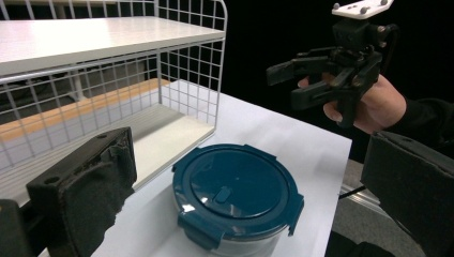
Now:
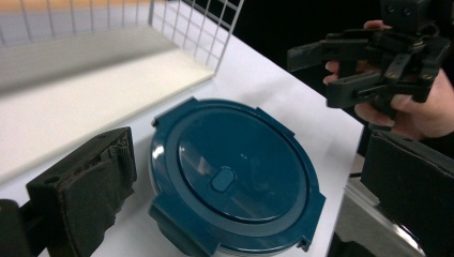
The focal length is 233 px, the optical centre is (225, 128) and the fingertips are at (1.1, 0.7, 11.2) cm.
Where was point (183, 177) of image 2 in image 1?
[196, 198]
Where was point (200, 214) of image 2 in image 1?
[210, 217]
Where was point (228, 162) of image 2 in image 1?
[226, 183]
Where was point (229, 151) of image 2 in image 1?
[226, 176]
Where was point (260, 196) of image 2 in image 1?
[252, 201]
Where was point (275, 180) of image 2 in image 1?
[262, 189]
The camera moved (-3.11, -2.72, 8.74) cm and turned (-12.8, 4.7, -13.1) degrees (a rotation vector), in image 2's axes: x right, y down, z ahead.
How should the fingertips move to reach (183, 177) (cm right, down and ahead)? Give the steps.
Same point in image 1: (196, 198)
Lens distortion: small
Without the rotation = (196, 198) rotated by (12.8, -4.7, 13.1) degrees = (169, 135)
Parallax in y = 135 - 177 = -42 px
Pixels from centre = 135 - 128 = 7 px
Depth = (focal length · move down - pixels from centre · move ahead) / parallax = (233 · (-2.72) - 7 · 8.74) / (-42) = (-633.76 - 61.18) / (-42) = -694.94 / (-42) = 16.5 cm
Right of the camera = (x - centre x) · depth / focal length = (183 - 225) · 16.5 / 233 = -3.0 cm
Down from the camera = (y - centre y) · depth / focal length = (177 - 128) · 16.5 / 233 = 3.5 cm
Offset = (right, down, depth) - fingertips = (-3.0, 3.5, 16.5) - (1.1, 0.7, 11.2) = (-4.1, 2.8, 5.3) cm
Would the fingertips close on that exact spot? no
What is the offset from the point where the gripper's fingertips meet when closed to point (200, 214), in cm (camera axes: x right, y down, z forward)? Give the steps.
Same point in image 1: (210, 217)
Lens distortion: small
Without the rotation = (210, 217) rotated by (12.8, -4.7, 13.1) degrees = (179, 155)
Parallax in y = 155 - 214 = -59 px
Pixels from centre = 155 - 128 = 27 px
Depth = (focal length · move down - pixels from centre · move ahead) / parallax = (233 · (-2.72) - 27 · 8.74) / (-59) = (-633.76 - 235.98) / (-59) = -869.74 / (-59) = 14.7 cm
Right of the camera = (x - centre x) · depth / focal length = (200 - 225) · 14.7 / 233 = -1.6 cm
Down from the camera = (y - centre y) · depth / focal length = (214 - 128) · 14.7 / 233 = 5.4 cm
Offset = (right, down, depth) - fingertips = (-1.6, 5.4, 14.7) - (1.1, 0.7, 11.2) = (-2.7, 4.7, 3.5) cm
Would the fingertips close on that exact spot? no
